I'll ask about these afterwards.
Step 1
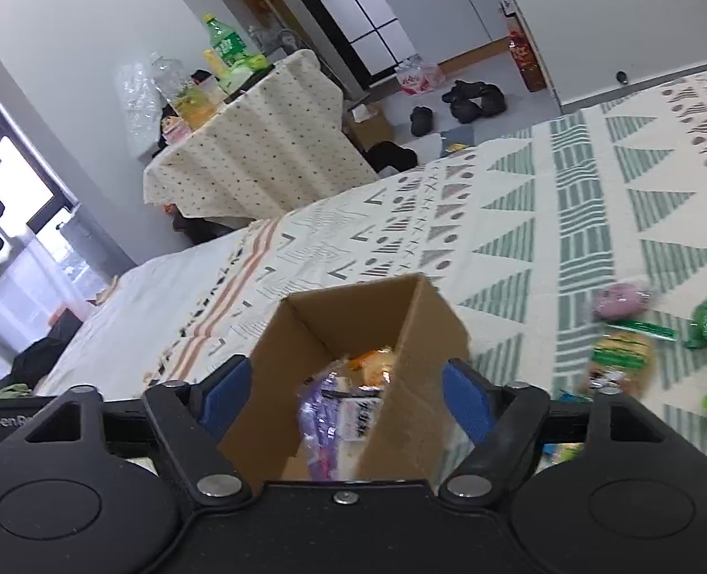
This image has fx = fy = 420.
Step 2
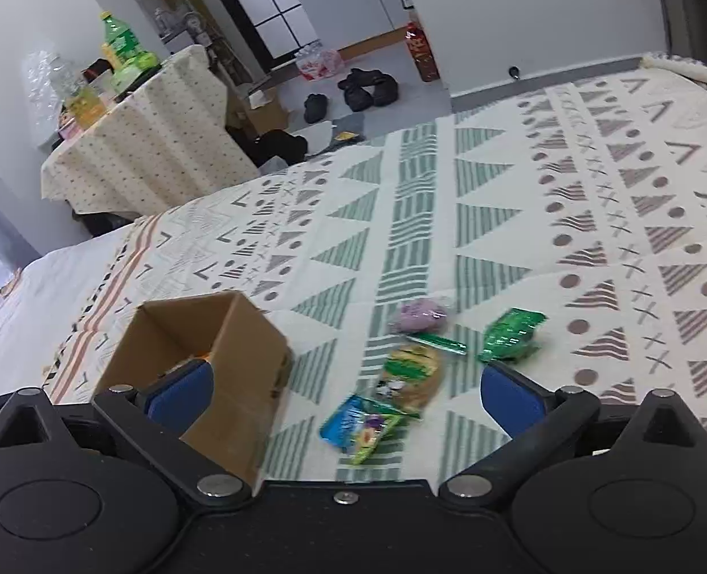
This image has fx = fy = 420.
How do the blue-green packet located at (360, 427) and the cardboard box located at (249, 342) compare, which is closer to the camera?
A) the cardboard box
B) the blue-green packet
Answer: B) the blue-green packet
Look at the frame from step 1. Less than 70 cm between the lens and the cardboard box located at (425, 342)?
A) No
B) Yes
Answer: B) Yes
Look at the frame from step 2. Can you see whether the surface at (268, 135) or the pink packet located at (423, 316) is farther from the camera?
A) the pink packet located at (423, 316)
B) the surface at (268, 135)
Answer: B) the surface at (268, 135)
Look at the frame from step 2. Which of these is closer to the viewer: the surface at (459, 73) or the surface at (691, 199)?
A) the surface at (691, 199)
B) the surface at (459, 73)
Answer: A) the surface at (691, 199)
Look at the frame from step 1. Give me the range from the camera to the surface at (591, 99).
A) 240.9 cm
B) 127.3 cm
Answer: B) 127.3 cm
